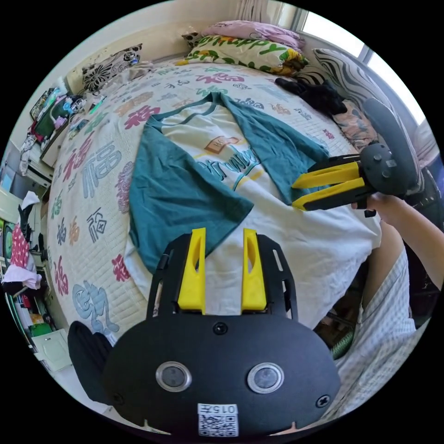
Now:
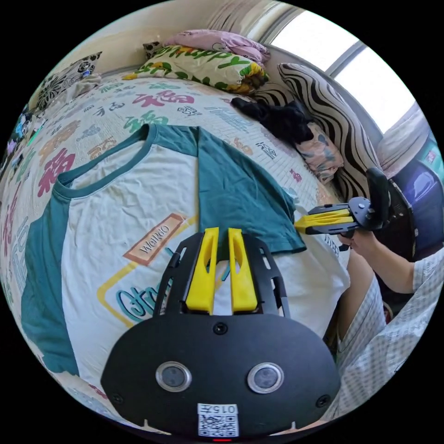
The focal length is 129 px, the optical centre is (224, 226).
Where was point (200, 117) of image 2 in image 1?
[250, 90]
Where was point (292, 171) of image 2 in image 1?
[325, 132]
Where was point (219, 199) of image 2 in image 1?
[264, 130]
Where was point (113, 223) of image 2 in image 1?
[197, 135]
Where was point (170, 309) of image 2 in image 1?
on the gripper
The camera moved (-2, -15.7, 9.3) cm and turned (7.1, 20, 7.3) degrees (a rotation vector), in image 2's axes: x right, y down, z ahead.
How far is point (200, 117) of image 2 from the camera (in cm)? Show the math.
In image 1: (250, 90)
Lens distortion: too large to triangulate
Estimated depth: about 27.8 cm
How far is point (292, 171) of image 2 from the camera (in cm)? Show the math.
In image 1: (325, 132)
Lens distortion: too large to triangulate
Estimated depth: about 33.8 cm
